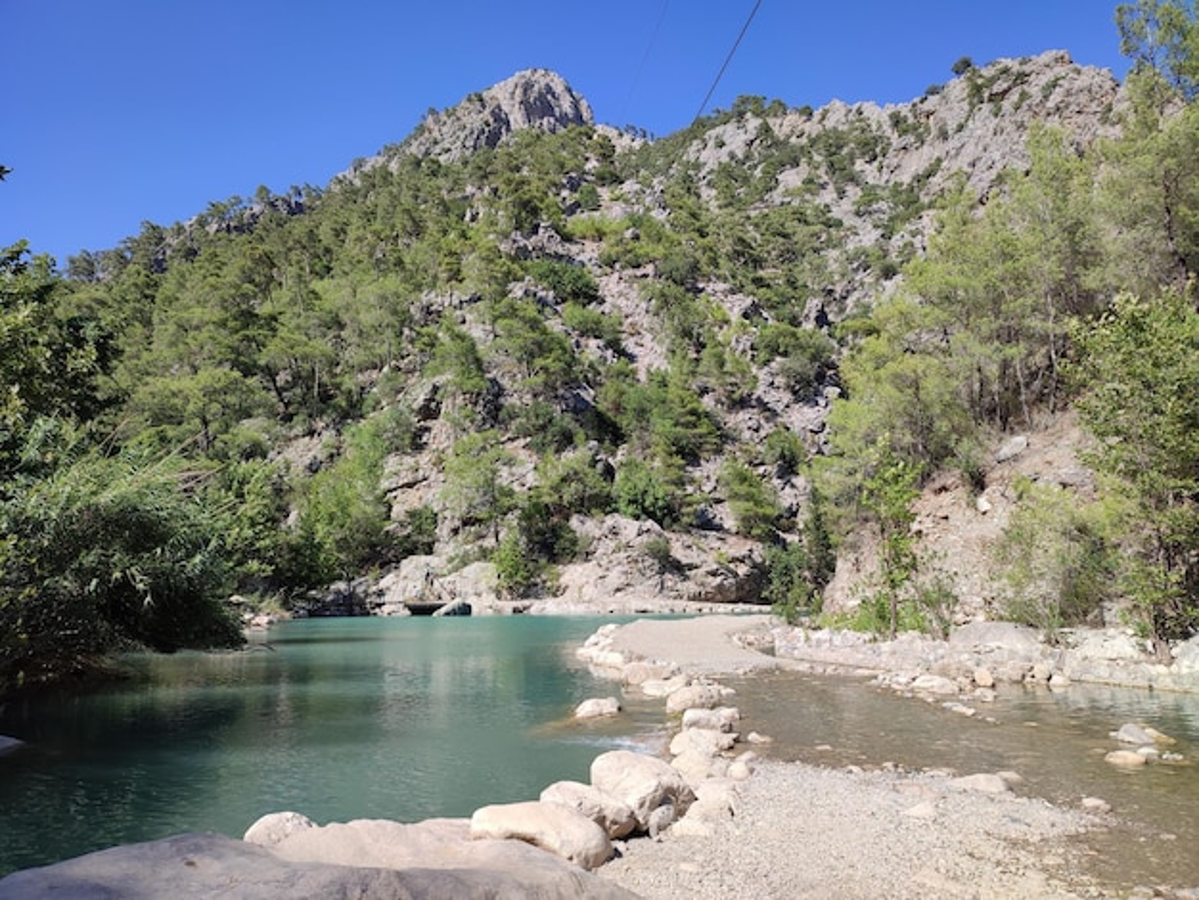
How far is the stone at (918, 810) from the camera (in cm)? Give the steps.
Edge pixels: (904, 810), (937, 813)
Physical size ~ 35.5 cm
Size in the image = sqrt((937 - 904)**2 + (813 - 810)**2) = 33 px
Focal length ~ 770 px
Depth = focal length * physical size / size in the image = 770 * 35.5 / 33 = 828.3 cm
